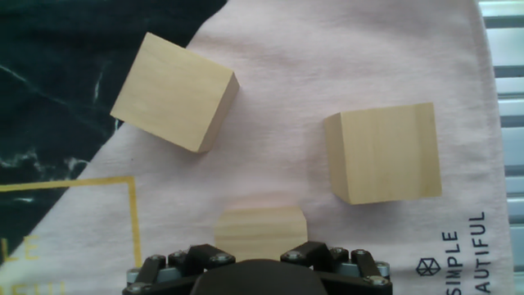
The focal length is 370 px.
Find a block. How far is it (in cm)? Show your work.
Location: (178, 90)
Edge pixels: (159, 135), (195, 54)
Apparent size = √((195 - 159)² + (135 - 54)²) = 89 px
Actual size ≈ 5.7 cm
Depth = focal length × actual size / apparent size = 370 × 5.7 / 89 = 23.7 cm
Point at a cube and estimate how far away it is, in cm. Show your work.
Location: (259, 233)
Edge pixels: (215, 235), (306, 232)
Apparent size = √((306 - 215)² + (235 - 232)²) = 91 px
Actual size ≈ 5.9 cm
Depth = focal length × actual size / apparent size = 370 × 5.9 / 91 = 24.0 cm
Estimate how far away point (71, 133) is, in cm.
29.4
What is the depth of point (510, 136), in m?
0.30
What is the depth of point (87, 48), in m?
0.29
